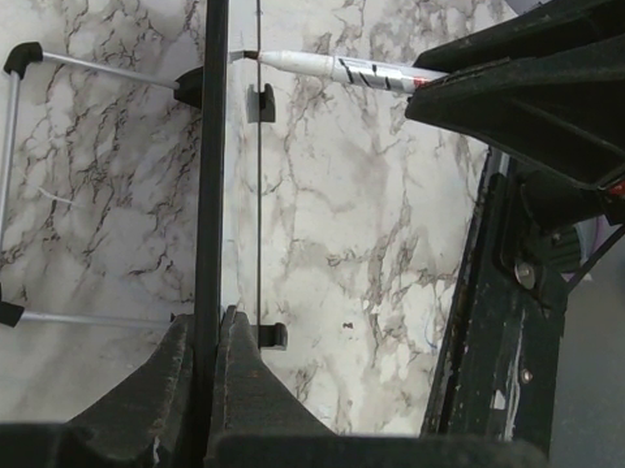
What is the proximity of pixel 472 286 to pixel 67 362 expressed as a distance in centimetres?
35.2

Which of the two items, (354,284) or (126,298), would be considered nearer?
(126,298)

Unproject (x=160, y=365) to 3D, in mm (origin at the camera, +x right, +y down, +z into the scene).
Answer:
(-29, 25, 103)

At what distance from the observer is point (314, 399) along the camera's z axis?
0.368 metres

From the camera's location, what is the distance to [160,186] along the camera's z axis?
337mm

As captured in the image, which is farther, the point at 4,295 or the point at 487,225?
the point at 487,225

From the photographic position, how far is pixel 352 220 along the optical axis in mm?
440

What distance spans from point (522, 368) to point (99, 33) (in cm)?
44.1

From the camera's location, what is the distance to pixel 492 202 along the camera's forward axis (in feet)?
1.844

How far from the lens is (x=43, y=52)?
0.309 metres

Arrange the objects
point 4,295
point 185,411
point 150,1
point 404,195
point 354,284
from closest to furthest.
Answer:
point 185,411
point 4,295
point 150,1
point 354,284
point 404,195

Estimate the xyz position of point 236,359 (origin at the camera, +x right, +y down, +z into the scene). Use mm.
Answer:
(-15, 25, 109)

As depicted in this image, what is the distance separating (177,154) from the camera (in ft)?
1.156

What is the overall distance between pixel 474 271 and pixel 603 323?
0.228 m

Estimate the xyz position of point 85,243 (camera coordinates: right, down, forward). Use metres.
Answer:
(-0.125, 0.005, 0.296)

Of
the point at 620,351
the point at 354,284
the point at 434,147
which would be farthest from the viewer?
the point at 620,351

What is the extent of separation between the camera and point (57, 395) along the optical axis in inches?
10.41

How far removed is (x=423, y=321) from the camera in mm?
461

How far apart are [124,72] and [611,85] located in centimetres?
26.0

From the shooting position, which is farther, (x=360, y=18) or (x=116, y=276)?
(x=360, y=18)

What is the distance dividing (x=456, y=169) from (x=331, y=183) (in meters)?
0.169

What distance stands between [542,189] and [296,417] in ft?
1.835

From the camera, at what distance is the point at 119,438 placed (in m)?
0.070
